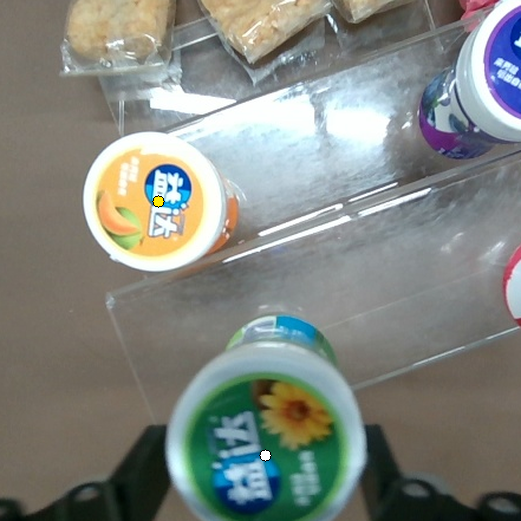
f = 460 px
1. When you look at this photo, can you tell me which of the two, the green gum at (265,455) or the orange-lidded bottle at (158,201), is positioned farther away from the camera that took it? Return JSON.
{"estimate": "orange-lidded bottle"}
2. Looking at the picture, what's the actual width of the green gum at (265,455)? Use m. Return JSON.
{"estimate_m": 0.056}
